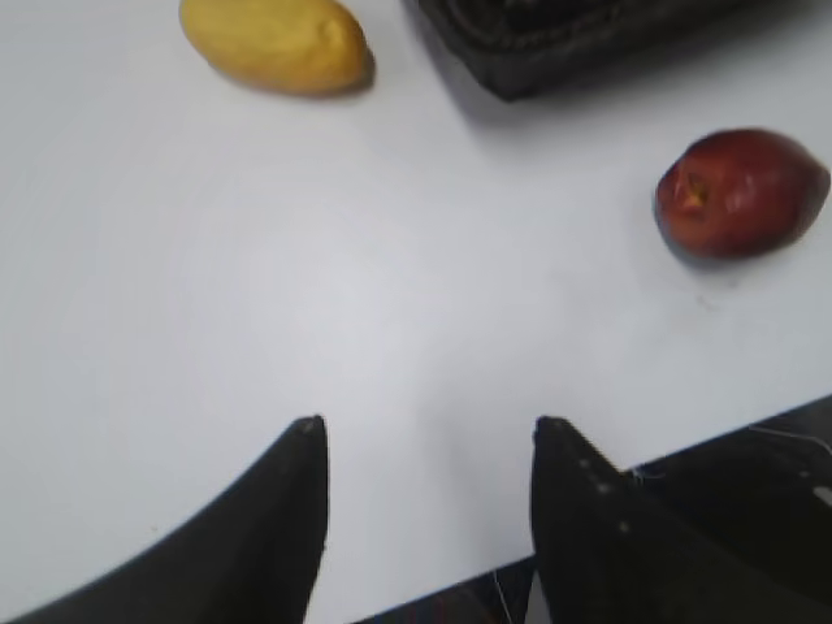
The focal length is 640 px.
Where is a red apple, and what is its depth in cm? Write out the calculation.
Location: (740, 191)
Endpoints: (732, 131), (751, 255)
Size in the image = √((751 - 732)² + (255 - 131)²) = 125 px
True size ≈ 6.8 cm
Distance = focal length · true size / size in the image = 640 · 6.8 / 125 = 34.8 cm
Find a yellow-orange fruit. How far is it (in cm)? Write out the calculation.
Location: (276, 43)
Endpoints: (195, 48), (369, 48)
Size in the image = 369 - 195 = 174 px
True size ≈ 11.0 cm
Distance = focal length · true size / size in the image = 640 · 11.0 / 174 = 40.5 cm
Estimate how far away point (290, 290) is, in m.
0.403
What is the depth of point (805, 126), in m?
0.408
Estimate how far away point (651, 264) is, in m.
0.395
